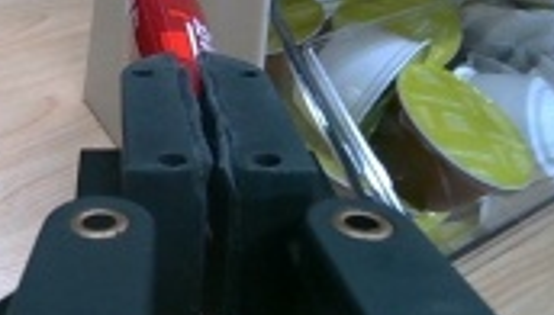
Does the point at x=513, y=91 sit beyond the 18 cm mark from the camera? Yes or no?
yes

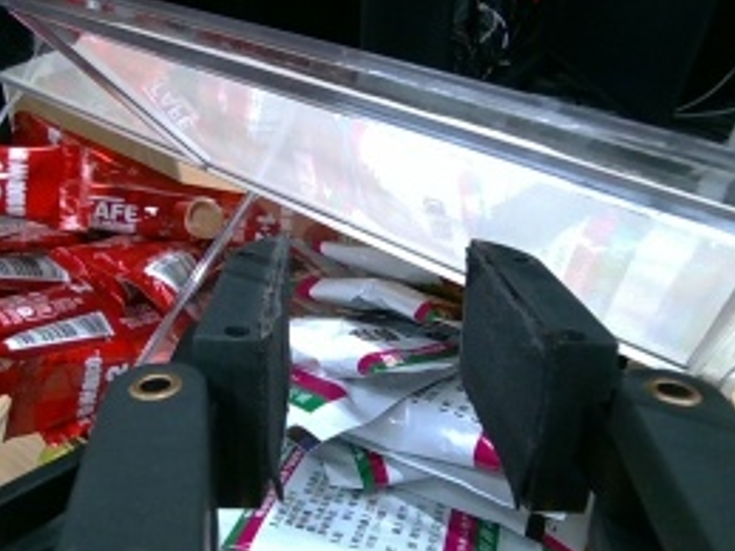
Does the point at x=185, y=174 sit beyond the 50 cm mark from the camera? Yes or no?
no

